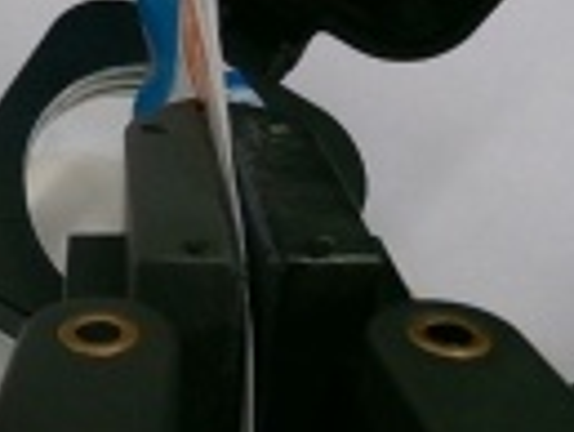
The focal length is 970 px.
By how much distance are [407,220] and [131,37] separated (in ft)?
0.463

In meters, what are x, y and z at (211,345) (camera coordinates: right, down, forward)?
(-0.007, 0.011, 0.085)

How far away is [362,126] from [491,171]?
0.157 ft

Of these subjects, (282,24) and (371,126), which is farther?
(371,126)

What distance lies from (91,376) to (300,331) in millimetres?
22

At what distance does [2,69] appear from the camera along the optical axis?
10.73 inches

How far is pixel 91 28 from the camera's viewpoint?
19.2cm

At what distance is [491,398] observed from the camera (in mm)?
72

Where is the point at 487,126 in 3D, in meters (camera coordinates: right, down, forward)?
(0.066, -0.031, 0.344)

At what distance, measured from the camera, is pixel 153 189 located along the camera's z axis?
95 mm

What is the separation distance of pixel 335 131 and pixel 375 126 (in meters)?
0.116

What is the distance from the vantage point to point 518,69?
1.190 ft

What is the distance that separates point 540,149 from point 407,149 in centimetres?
5.4

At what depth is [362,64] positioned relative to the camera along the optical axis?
0.333 metres

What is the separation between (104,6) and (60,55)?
16mm

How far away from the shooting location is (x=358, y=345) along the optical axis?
0.285 feet

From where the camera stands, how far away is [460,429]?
0.068 m

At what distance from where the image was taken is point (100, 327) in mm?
76

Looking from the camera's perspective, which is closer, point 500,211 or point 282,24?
point 282,24

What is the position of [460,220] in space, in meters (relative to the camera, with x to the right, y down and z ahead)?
(0.053, 0.001, 0.323)
